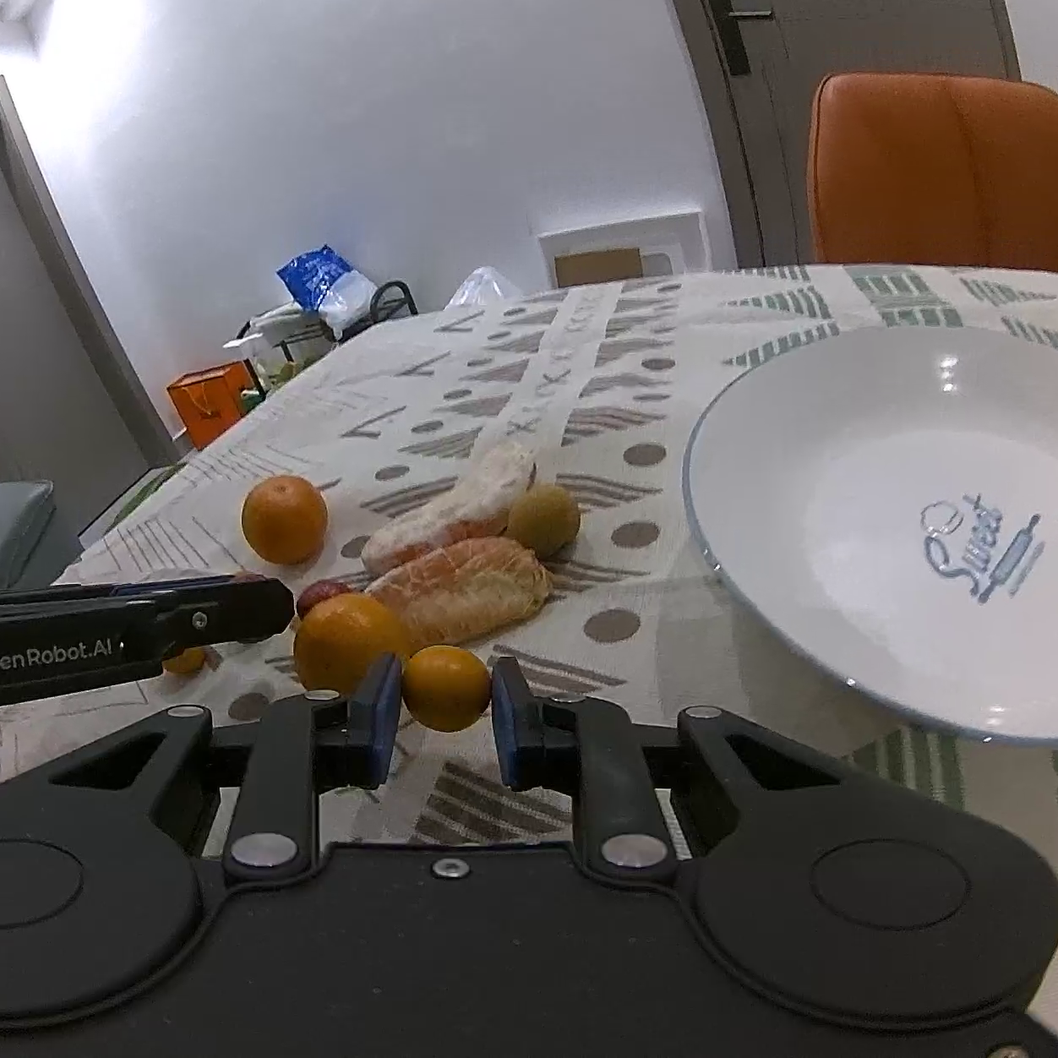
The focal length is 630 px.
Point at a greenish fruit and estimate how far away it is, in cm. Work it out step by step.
Pixel: (542, 518)
Edge pixels: (517, 499), (574, 538)
Apparent size = sqrt((574 - 517)**2 + (538 - 499)**2) = 69 px
Physical size ~ 2.6 cm
Distance from the camera = focal length * physical size / apparent size = 630 * 2.6 / 69 = 23.7 cm
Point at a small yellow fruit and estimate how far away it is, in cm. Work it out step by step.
Pixel: (444, 678)
Edge pixels: (446, 646), (446, 732)
Apparent size = 732 - 646 = 86 px
Physical size ~ 1.8 cm
Distance from the camera = focal length * physical size / apparent size = 630 * 1.8 / 86 = 13.2 cm
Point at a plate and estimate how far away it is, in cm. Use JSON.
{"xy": [899, 495], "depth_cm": 18.7}
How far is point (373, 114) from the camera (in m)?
1.58
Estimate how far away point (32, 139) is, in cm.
184.3
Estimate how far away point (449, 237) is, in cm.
174.8
